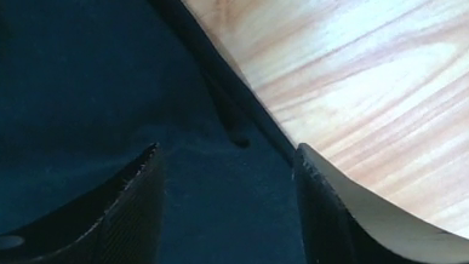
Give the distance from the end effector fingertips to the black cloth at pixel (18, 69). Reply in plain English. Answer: Looks like 0.081 metres.
